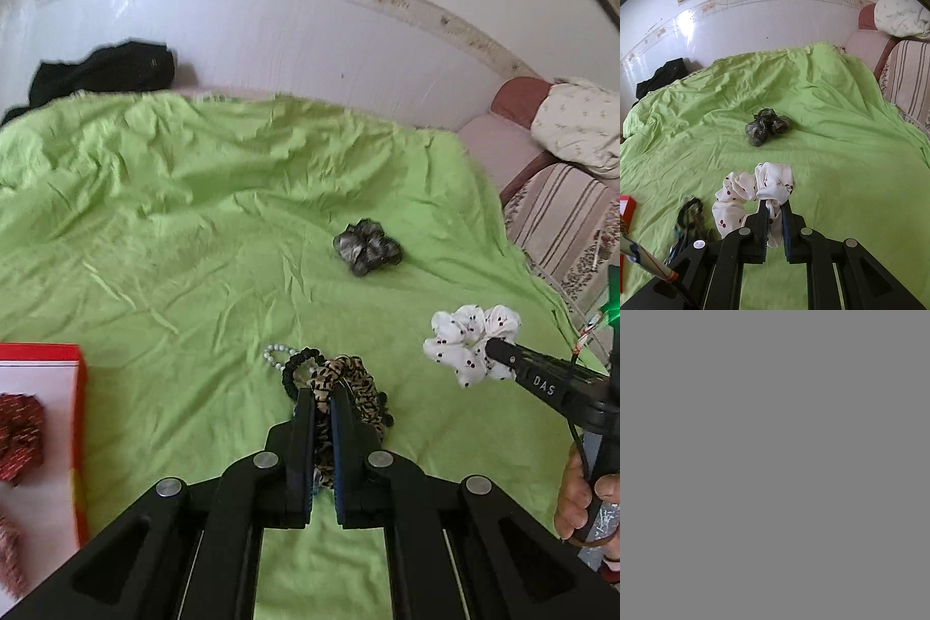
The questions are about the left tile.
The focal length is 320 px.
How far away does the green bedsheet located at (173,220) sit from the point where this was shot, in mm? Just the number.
416
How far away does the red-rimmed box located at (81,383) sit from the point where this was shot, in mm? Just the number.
220
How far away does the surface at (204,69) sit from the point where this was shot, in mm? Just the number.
557
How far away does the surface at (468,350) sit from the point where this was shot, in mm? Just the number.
246
